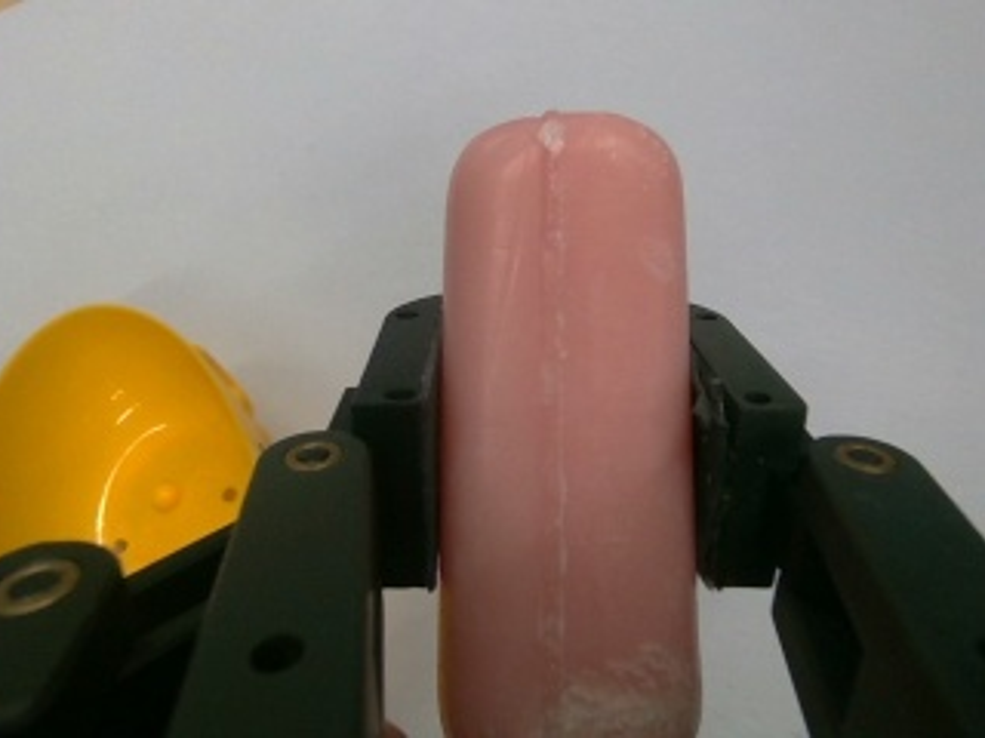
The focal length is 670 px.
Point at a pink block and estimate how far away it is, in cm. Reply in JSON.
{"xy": [567, 622], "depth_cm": 6.7}
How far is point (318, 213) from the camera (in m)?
0.245
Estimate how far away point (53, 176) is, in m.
0.251
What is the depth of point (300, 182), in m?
0.250
